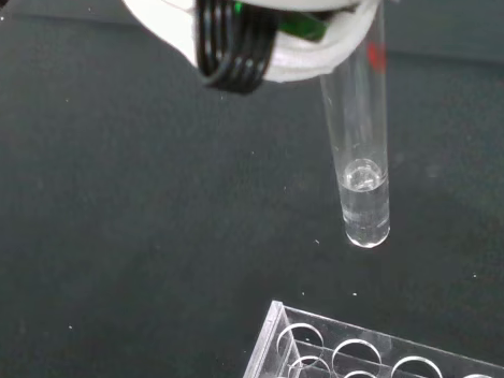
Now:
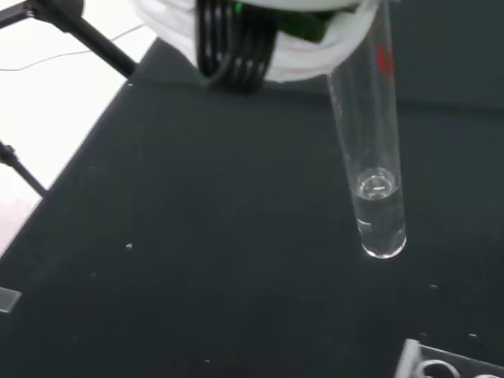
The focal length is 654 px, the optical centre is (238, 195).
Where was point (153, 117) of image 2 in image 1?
[27, 56]
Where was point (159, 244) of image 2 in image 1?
[26, 197]
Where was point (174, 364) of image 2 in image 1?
[35, 331]
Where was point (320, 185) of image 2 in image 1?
[206, 132]
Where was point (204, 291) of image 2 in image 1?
[73, 249]
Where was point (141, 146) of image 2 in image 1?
[12, 88]
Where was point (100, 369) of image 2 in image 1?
out of view
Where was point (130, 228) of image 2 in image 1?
out of view
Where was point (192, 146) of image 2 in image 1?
[70, 89]
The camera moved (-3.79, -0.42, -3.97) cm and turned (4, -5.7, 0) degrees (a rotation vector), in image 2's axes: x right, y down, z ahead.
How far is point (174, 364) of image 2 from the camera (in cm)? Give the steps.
Same point in image 1: (35, 331)
Lens distortion: small
Corrected for the turn = (35, 331) rotated by (-4, 5.7, 0) degrees = (102, 375)
Parallax in x = 102 - 174 = -72 px
Pixels from centre = 102 - 238 = -136 px
Depth = (focal length * move right - pixels from centre * move ahead) / parallax = (654 * (-3.79) - (-136) * (-3.97)) / (-72) = (-2478.66 - 539.92) / (-72) = -3018.58 / (-72) = 41.9 cm
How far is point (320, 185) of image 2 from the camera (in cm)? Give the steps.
Same point in image 1: (206, 132)
Lens distortion: small
Corrected for the turn = (206, 132) rotated by (-4, 5.7, 0) degrees = (271, 178)
Parallax in x = 271 - 320 = -49 px
Pixels from centre = 271 - 238 = 33 px
Depth = (focal length * move right - pixels from centre * move ahead) / parallax = (654 * (-3.79) - 33 * (-3.97)) / (-49) = (-2478.66 - (-131.01)) / (-49) = -2347.65 / (-49) = 47.9 cm
